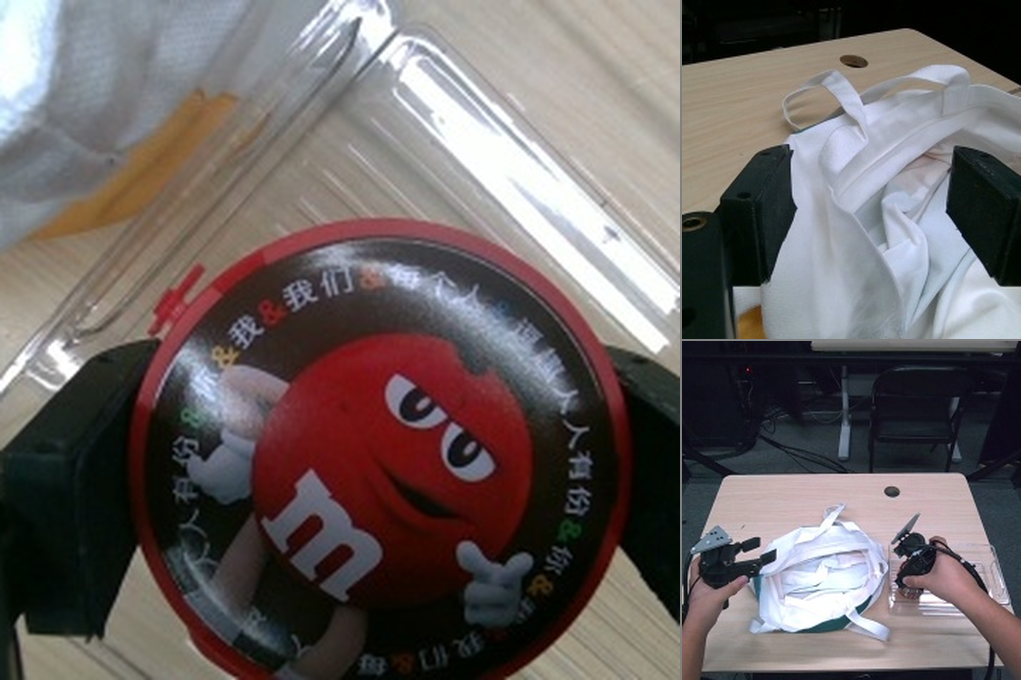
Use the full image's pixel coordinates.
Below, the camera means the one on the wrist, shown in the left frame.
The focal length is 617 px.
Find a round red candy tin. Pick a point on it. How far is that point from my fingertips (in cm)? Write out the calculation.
Where the fingertips would meet: pixel (359, 386), depth ≈ 11.2 cm
Round red candy tin: pixel (378, 454), depth ≈ 6.8 cm
Forward = object depth − fingertip depth = 6.8 − 11.2 = -4.4 cm
Right of the fingertips ≈ -0.1 cm
Down from the fingertips ≈ 0.4 cm
Straight-line distance = √(forward² + right² + down²) = √((-4.4)² + (-0.1)² + 0.4²) = 4.4 cm
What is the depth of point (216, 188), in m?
0.175
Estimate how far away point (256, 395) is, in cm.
6.8
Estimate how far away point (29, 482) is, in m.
0.062
